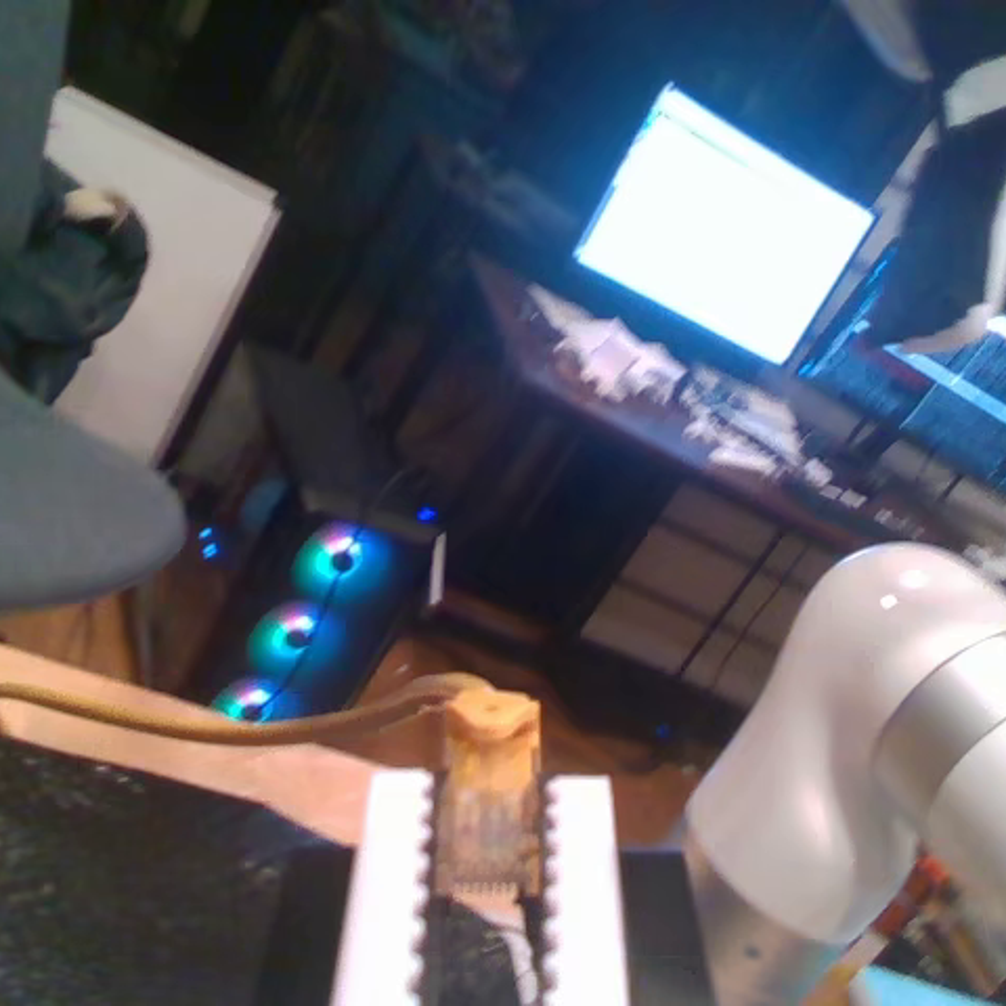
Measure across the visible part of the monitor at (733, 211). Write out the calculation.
Physical span: about 30.2 cm
Opposite edges: (672, 312), (770, 152)
Span in pixels = sqrt((770 - 672)^2 + (312 - 152)^2) = 188 px
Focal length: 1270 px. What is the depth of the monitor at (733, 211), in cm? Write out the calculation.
Depth = focal length * physical span / span in pixels = 1270 * 30.2 / 188 = 204.0 cm
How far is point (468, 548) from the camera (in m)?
2.88
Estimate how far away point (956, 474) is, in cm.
246.7
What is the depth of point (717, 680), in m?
3.17
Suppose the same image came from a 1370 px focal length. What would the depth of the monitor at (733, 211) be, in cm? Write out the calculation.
Depth = focal length * physical span / span in pixels = 1370 * 30.2 / 188 = 220.1 cm
